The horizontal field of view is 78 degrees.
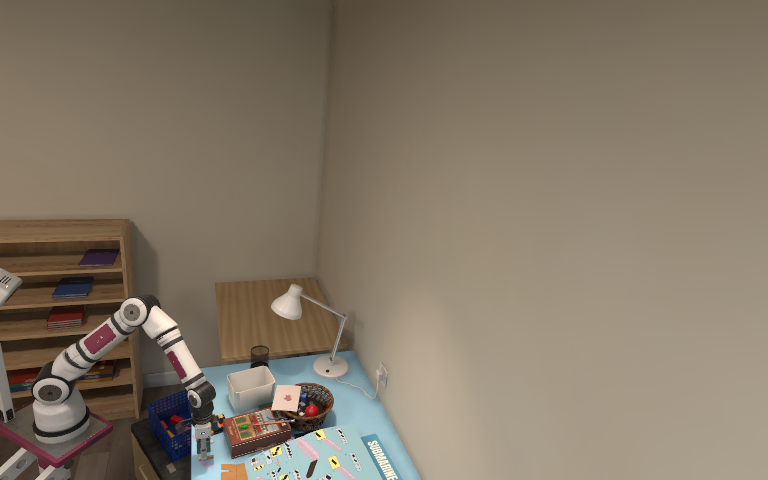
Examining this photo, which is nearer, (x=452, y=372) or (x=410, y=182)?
(x=452, y=372)

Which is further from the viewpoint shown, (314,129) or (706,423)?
(314,129)

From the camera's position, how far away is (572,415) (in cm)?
99.9

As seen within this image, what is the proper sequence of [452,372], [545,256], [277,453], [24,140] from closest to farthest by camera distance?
[545,256] < [452,372] < [277,453] < [24,140]

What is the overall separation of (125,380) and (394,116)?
2.16 metres

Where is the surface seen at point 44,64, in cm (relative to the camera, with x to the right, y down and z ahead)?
(-162.2, -83.8, 225.6)

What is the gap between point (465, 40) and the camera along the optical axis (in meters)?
1.35

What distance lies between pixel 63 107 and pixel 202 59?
714mm

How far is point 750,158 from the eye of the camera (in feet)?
2.18

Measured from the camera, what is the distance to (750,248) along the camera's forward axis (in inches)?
26.32

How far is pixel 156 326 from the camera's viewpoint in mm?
1546

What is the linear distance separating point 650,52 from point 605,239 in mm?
336

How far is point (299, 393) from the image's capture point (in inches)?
75.16

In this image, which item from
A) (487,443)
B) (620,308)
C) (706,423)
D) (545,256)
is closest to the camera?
(706,423)

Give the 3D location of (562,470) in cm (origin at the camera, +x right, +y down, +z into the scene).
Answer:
(39.0, 50.3, 103.1)

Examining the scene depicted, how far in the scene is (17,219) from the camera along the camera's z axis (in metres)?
2.45

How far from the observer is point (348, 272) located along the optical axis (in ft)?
8.12

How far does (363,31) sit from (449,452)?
178.3 centimetres

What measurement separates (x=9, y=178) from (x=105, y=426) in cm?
147.6

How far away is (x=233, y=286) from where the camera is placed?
113.78 inches

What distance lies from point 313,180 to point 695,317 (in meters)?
2.43

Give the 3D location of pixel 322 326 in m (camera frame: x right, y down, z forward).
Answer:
(-0.336, 0.472, 2.577)

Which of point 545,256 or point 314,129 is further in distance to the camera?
point 314,129
